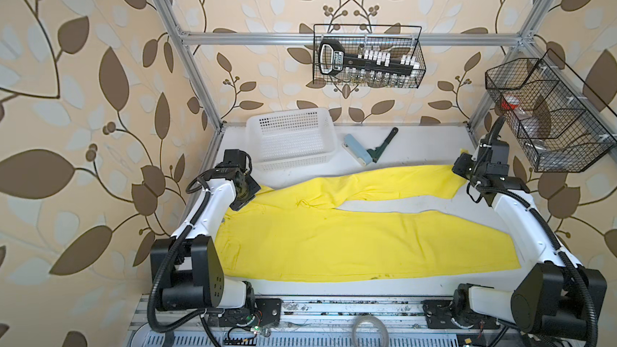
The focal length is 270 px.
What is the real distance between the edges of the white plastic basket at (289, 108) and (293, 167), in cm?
27.4
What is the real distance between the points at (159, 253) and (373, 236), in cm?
65.0
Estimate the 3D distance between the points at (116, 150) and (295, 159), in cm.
53.1
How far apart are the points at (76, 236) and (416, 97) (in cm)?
116.6
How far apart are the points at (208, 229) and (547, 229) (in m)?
0.606
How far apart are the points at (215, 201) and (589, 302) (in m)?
0.623
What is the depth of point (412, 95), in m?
1.140
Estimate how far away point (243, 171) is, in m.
0.731
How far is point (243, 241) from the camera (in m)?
0.878
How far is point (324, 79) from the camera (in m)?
1.113
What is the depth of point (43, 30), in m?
0.516
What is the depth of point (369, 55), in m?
0.838
